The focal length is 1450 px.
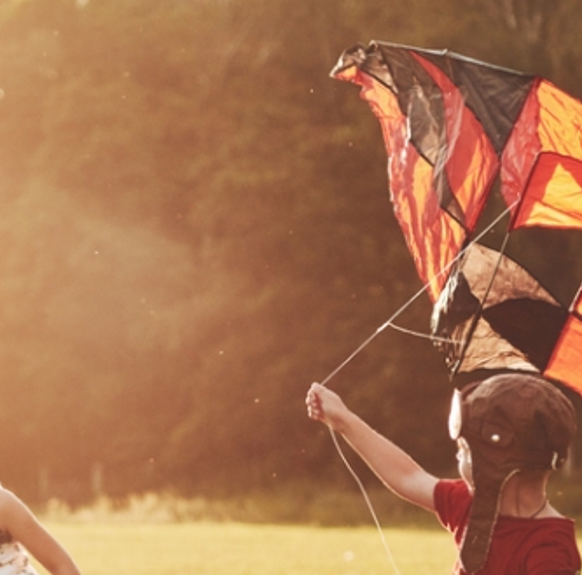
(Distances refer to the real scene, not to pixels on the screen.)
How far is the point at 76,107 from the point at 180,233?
480 cm

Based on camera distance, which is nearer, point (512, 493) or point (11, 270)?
point (512, 493)

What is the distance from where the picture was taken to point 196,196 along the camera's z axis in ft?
139

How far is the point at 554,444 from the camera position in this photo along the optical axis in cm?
436

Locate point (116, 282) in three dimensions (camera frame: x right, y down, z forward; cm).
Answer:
(-489, -14, 4098)

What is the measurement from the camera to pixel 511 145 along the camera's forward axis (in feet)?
17.6

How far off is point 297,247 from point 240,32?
23.7 feet

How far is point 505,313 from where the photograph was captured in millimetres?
5141

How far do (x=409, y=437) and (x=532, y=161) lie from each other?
103 feet

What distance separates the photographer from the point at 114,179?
42255 mm

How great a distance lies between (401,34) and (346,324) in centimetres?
765

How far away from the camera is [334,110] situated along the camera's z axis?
40841 millimetres

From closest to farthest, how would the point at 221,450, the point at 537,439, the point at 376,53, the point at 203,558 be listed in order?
1. the point at 537,439
2. the point at 376,53
3. the point at 203,558
4. the point at 221,450

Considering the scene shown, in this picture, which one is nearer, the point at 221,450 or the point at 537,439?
the point at 537,439

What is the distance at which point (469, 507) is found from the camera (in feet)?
14.6

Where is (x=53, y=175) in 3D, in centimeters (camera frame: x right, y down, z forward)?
(-686, -322, 4252)

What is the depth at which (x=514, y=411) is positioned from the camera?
436 centimetres

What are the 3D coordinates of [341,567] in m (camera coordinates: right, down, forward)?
(0.67, 3.68, 19.03)

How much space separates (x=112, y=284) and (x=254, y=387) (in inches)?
208

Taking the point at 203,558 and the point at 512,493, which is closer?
the point at 512,493

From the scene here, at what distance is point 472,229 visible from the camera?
559 cm

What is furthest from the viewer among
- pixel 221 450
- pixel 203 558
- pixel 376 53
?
pixel 221 450

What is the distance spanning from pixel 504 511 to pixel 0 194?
133 ft
